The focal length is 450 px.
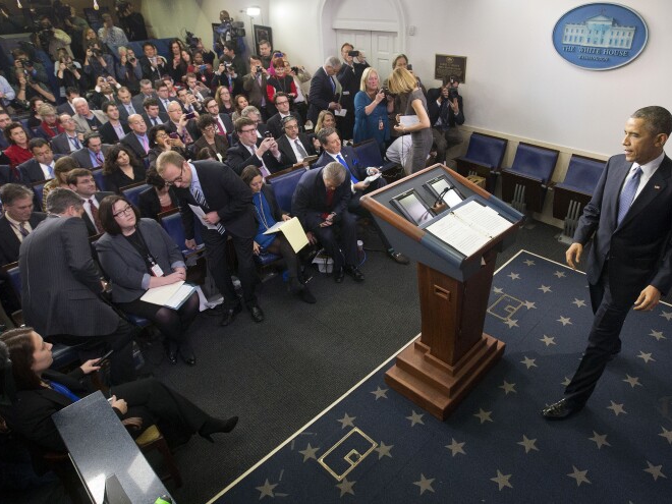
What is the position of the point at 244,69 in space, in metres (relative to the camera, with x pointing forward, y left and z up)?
(10.40, 2.08, 4.20)

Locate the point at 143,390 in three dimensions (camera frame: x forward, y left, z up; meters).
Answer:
(2.84, 1.19, -0.86)

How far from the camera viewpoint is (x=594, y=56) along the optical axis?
193 inches

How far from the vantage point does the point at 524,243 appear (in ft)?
17.4

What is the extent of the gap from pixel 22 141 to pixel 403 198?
5.26 meters

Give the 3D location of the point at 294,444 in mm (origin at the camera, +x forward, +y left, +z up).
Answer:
(3126, 282, -1340)

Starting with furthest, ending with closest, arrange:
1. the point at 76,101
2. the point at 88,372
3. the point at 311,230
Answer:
the point at 76,101, the point at 311,230, the point at 88,372

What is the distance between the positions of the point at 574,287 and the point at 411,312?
1.70 m

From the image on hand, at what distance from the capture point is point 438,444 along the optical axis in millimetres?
3009

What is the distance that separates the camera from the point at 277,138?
246 inches

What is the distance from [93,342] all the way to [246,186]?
5.80 ft

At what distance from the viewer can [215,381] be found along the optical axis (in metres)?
3.74

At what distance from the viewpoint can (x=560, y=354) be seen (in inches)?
143

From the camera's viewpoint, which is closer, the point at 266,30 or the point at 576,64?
the point at 576,64

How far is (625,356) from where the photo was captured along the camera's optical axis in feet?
11.7

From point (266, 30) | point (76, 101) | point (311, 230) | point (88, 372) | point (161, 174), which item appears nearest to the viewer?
point (88, 372)

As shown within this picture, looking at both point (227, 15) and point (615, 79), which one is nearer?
point (615, 79)

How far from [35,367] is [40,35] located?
11854mm

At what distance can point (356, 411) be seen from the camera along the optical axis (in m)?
3.31

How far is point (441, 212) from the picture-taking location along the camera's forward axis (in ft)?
9.17

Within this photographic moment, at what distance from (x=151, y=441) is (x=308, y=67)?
8362 millimetres

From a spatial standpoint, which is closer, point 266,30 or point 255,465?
point 255,465

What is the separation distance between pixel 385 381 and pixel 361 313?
976 mm
